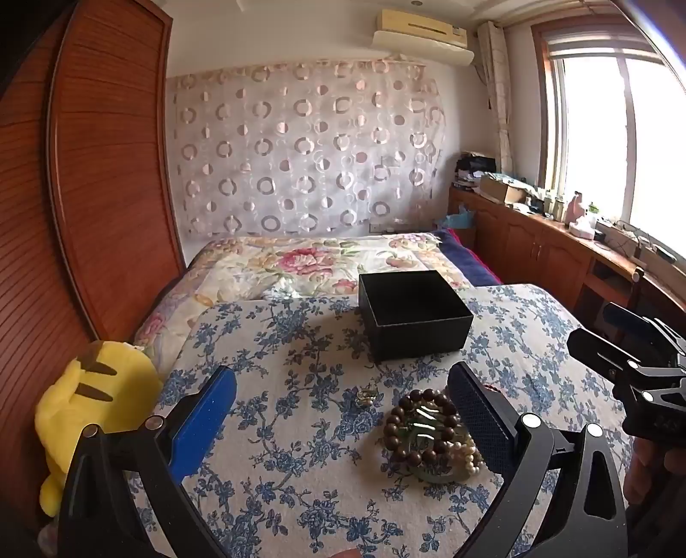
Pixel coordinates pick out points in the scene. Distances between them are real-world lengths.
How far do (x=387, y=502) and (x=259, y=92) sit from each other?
2319 mm

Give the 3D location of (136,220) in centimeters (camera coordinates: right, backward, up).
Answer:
(-83.1, -79.5, 28.7)

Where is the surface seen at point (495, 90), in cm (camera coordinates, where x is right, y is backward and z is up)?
(126.3, -141.1, 166.1)

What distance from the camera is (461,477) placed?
179 millimetres

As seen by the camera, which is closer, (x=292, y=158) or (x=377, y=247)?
(x=377, y=247)

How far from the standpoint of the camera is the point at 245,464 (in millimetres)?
198

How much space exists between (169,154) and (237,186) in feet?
2.336

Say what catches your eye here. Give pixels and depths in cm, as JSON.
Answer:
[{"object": "floral cloth", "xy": [299, 472], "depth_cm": 19.6}]

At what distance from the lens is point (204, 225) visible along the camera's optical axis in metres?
2.002

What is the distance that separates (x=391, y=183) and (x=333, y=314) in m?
1.958

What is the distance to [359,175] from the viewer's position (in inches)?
79.45

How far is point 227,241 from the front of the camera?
4.505ft

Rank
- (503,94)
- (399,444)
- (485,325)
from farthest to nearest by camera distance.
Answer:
(503,94) > (485,325) > (399,444)

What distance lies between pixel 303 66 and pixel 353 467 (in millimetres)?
2331

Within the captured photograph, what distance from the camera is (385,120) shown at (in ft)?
5.876

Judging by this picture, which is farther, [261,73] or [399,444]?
[261,73]

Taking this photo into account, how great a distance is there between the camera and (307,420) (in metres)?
0.247

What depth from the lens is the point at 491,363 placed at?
0.302 meters
